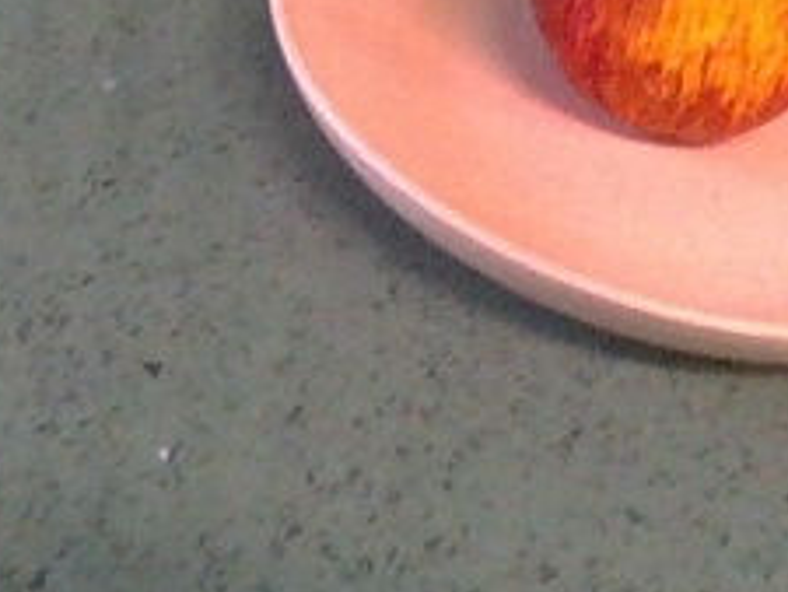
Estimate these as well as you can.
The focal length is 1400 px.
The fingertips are 12 centimetres off the work surface.
